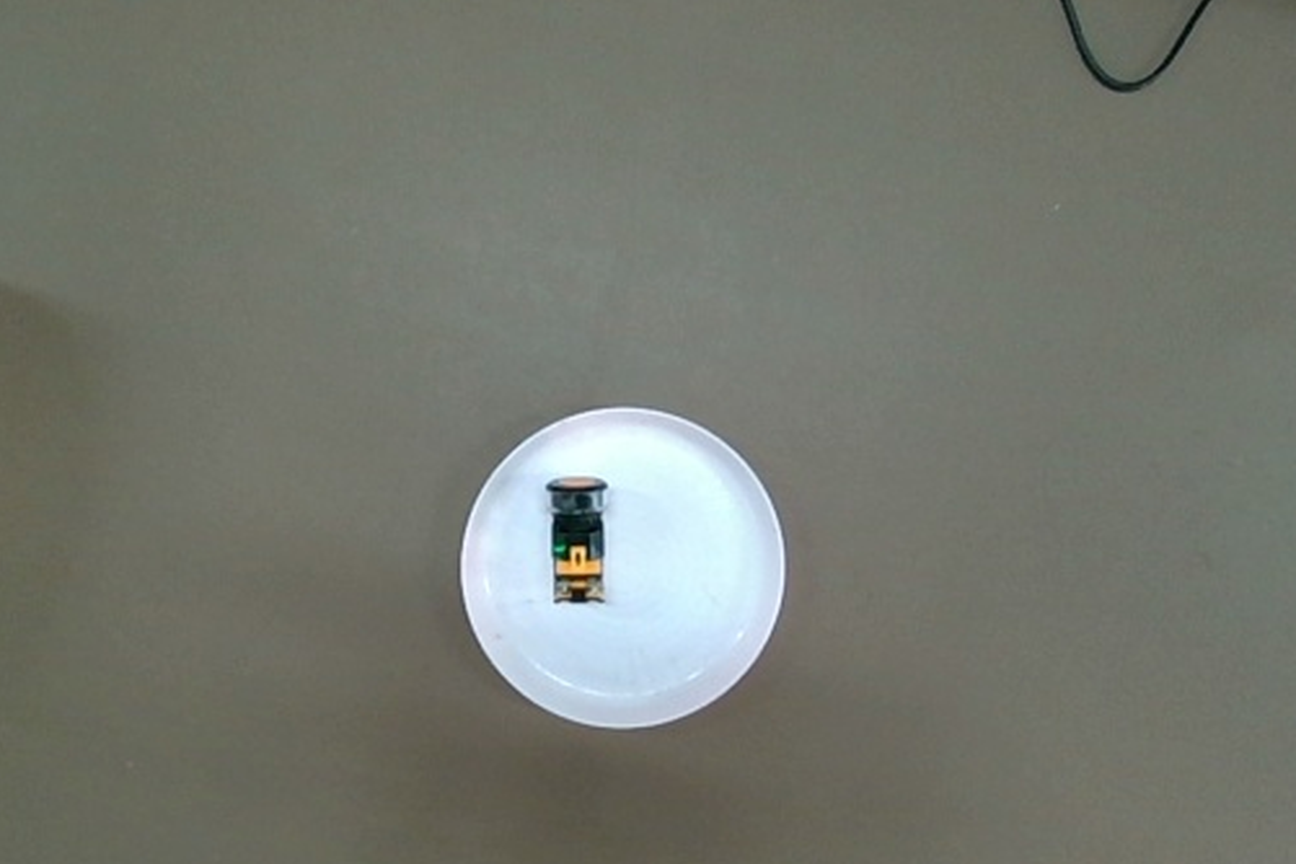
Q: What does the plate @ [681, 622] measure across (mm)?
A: 185
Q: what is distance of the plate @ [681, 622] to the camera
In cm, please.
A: 59.0
